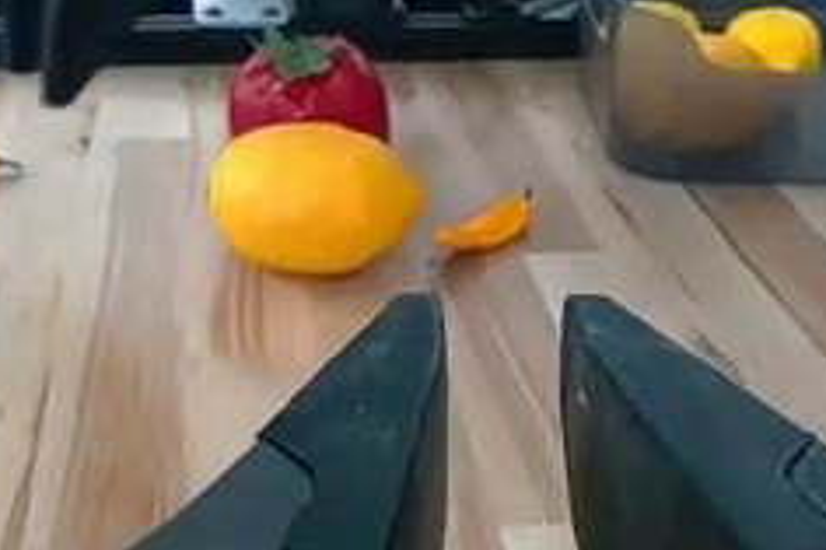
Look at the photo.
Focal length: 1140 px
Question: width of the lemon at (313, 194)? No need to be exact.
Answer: 6 cm.

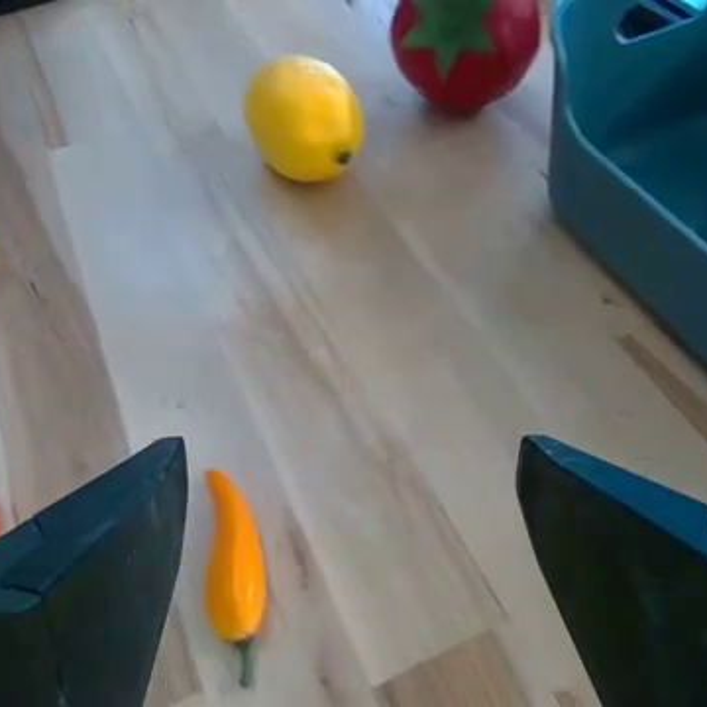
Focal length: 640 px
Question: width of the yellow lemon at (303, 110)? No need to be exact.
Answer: 5 cm.

